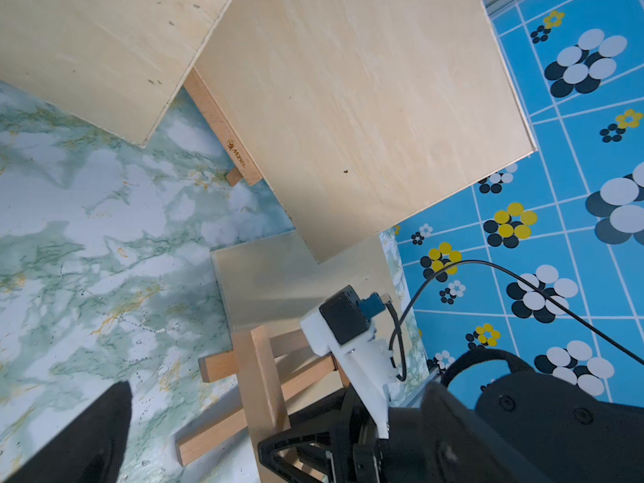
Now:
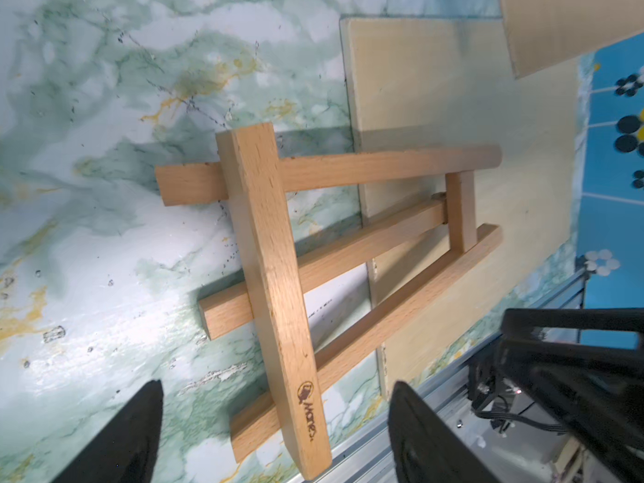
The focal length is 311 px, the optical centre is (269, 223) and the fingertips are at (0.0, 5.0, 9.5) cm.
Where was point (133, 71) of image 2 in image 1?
[88, 308]
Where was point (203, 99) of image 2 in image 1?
[128, 313]
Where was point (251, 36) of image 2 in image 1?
[157, 273]
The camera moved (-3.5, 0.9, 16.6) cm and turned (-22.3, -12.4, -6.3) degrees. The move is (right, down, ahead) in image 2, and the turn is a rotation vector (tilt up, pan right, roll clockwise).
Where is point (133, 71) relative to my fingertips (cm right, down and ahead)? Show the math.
Same point in image 1: (88, 308)
Lens distortion: small, but non-square pixels can throw off triangulation
Estimated depth ~ 15.4 cm
Right of the camera ~ -6.8 cm
Down from the camera ~ -7.1 cm
Offset = (right, down, depth) - fingertips = (-6.8, -7.1, 15.4) - (0.0, 5.0, 9.5) = (-6.8, -12.1, 5.9) cm
Would the fingertips close on that exact spot? no
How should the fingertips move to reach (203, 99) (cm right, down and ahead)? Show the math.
Same point in image 1: (128, 313)
Lens distortion: small, but non-square pixels can throw off triangulation
Estimated depth ~ 17.4 cm
Right of the camera ~ -3.7 cm
Down from the camera ~ -6.5 cm
Offset = (right, down, depth) - fingertips = (-3.7, -6.5, 17.4) - (0.0, 5.0, 9.5) = (-3.7, -11.5, 7.9) cm
Would the fingertips close on that exact spot? no
